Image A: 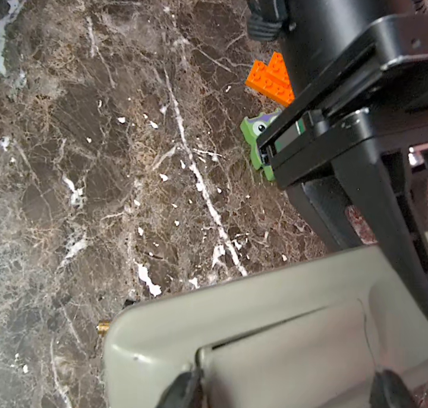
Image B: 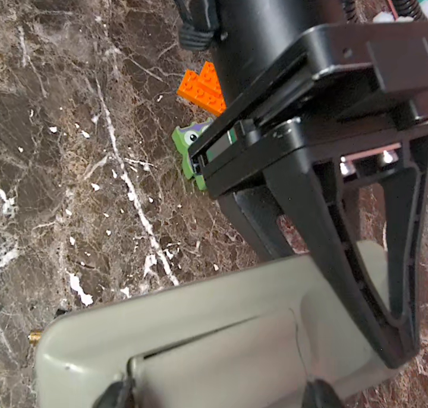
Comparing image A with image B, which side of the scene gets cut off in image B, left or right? Left
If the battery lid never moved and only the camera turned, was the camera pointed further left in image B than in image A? No
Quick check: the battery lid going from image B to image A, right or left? Right
